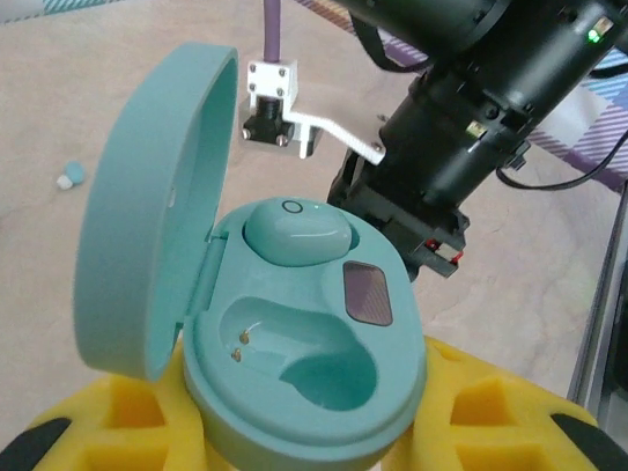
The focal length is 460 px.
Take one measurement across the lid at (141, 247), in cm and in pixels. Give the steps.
Physical size ≈ 4.9 cm
Edge pixels: (111, 371), (192, 43)
Apparent size = √((192 − 111)² + (371 − 43)²) = 338 px
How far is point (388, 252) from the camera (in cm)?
9.3
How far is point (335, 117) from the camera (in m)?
0.22
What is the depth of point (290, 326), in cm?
7.6
